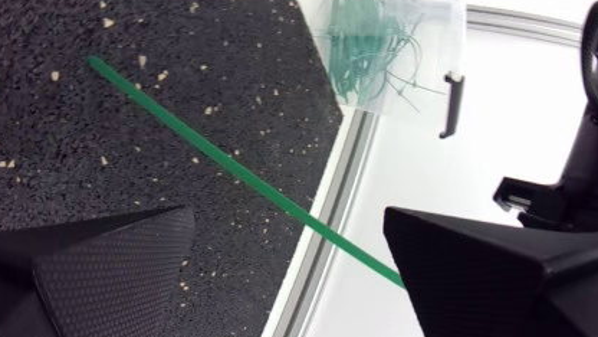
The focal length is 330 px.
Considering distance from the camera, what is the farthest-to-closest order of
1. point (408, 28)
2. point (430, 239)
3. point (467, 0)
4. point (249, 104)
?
point (467, 0), point (408, 28), point (249, 104), point (430, 239)

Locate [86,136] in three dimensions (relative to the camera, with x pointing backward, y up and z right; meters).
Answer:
(-0.142, 0.014, -0.109)

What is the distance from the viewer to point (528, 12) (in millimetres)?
534

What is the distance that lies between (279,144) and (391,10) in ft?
0.638

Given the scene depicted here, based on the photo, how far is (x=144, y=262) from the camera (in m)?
0.073

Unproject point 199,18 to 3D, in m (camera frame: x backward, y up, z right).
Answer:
(-0.191, 0.097, -0.066)

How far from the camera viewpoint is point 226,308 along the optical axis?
299 mm

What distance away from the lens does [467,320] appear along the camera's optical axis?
6.1 cm

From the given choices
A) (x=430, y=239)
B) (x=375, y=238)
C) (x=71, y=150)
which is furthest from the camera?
(x=375, y=238)

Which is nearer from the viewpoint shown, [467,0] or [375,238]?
[375,238]

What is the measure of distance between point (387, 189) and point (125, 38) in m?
0.486

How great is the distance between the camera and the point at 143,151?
0.179m

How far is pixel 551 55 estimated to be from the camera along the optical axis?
530mm

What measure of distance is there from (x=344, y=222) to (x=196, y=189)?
1.120ft

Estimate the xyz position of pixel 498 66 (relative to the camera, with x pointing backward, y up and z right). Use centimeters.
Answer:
(-56.7, 19.9, 41.8)

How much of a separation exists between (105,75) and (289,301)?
42.8cm

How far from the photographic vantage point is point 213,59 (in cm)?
21.5

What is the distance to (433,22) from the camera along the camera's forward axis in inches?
11.12

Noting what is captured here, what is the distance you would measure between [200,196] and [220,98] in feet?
0.244

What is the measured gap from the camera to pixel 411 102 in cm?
41.2

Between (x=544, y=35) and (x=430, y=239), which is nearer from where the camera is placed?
(x=430, y=239)

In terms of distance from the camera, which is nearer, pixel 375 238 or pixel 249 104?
pixel 249 104

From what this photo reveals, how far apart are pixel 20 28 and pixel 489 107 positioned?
667 mm
